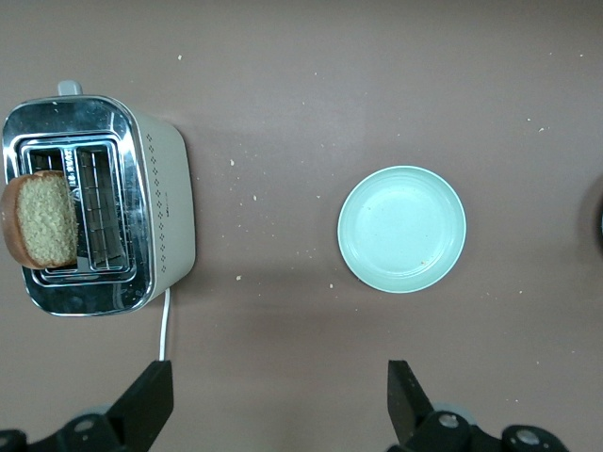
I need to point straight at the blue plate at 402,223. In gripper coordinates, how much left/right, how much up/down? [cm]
You'd move 16.4 cm right and 3.6 cm up.
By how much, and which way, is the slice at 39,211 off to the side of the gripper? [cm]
It comes to 26.8 cm left.
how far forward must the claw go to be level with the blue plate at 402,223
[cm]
Roughly 41.4 cm ahead of the tips.
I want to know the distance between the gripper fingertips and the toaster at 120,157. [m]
About 0.329 m from the toaster at 120,157.
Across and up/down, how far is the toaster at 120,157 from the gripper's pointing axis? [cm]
Move 19.0 cm left and 12.0 cm up.
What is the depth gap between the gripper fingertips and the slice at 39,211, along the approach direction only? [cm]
Estimated 22.1 cm.
